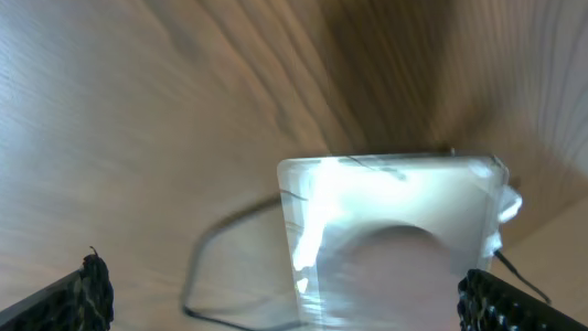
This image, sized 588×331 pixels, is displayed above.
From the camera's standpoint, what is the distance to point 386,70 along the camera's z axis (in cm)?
24.3

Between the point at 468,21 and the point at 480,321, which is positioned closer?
the point at 480,321

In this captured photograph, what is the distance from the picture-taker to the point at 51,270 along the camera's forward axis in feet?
0.794

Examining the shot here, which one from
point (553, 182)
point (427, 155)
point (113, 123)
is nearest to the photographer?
point (113, 123)

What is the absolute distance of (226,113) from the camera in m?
0.210

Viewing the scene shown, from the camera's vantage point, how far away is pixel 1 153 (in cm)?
17.0

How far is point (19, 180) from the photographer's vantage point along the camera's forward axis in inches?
7.26

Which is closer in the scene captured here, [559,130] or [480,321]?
[480,321]

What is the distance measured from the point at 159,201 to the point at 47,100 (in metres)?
0.096

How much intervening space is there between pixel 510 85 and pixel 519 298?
1.021 ft

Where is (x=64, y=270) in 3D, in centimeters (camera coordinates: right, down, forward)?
(-16.0, 7.3, 24.8)

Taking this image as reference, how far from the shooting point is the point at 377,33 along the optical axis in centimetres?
21.7

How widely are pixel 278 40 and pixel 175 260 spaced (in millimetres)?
202

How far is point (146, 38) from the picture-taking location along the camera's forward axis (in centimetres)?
16.1

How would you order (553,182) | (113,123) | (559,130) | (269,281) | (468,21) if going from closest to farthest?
(113,123) < (468,21) < (269,281) < (559,130) < (553,182)

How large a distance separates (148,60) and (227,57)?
0.039 m

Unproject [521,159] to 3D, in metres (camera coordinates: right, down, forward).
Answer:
(0.304, -0.008, 0.476)

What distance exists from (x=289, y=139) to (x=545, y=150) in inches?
16.72

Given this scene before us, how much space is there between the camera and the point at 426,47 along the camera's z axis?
0.245m

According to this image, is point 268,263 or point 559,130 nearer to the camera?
point 268,263

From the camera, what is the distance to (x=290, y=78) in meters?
0.212

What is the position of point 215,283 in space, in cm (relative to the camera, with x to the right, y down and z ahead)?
(-7.7, 11.6, 35.4)

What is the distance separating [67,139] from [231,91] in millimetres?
87
